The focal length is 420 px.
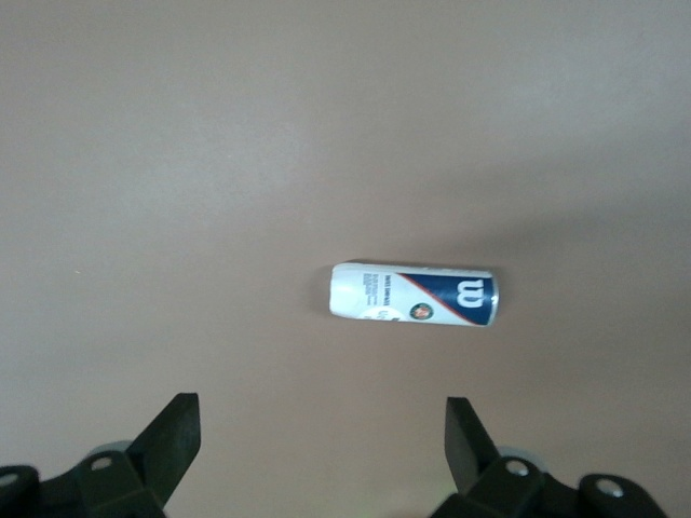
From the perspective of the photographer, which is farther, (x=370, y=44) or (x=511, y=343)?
(x=511, y=343)

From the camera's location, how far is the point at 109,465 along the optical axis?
104 mm

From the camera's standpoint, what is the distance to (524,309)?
60.1 cm

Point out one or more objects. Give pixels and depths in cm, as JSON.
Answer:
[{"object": "can", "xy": [411, 294], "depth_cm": 52.9}]

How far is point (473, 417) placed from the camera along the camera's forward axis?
13.5cm

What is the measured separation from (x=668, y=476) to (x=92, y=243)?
94.5cm

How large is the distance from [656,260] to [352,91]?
1.579 feet

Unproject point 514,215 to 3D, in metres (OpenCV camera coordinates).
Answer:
(0.227, -0.066, 0.573)

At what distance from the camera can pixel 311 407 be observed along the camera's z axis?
646 mm

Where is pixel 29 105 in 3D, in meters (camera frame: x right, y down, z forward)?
(-0.429, -0.213, 0.558)

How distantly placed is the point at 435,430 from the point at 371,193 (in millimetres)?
377

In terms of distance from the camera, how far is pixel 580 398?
629 millimetres

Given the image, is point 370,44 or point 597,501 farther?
point 370,44

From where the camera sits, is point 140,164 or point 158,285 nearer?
point 140,164

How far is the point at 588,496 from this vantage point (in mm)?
94

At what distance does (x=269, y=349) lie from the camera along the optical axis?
0.63m

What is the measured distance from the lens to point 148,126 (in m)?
0.56

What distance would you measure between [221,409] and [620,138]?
0.69 m
